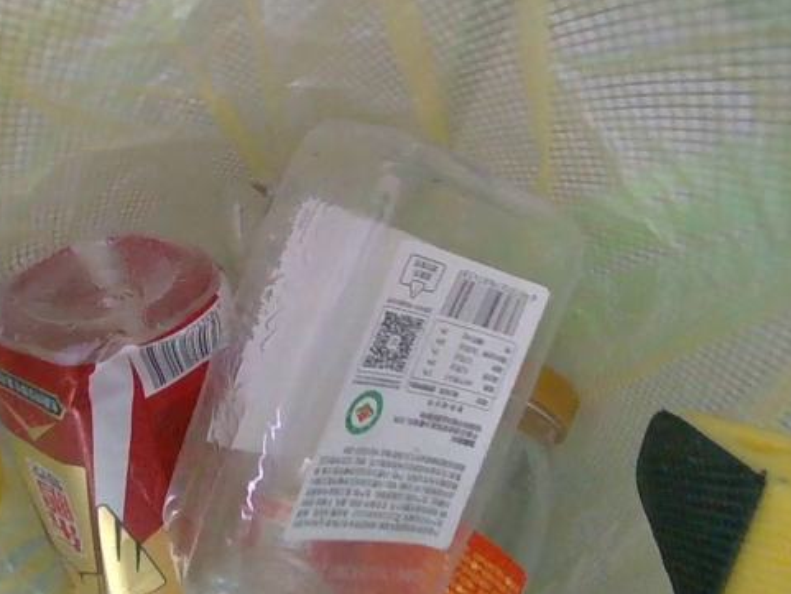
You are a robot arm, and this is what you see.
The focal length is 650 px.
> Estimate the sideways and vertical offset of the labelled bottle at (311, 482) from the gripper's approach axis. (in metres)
0.001 to the left, 0.068 down
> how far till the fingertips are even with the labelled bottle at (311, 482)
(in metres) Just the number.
0.052
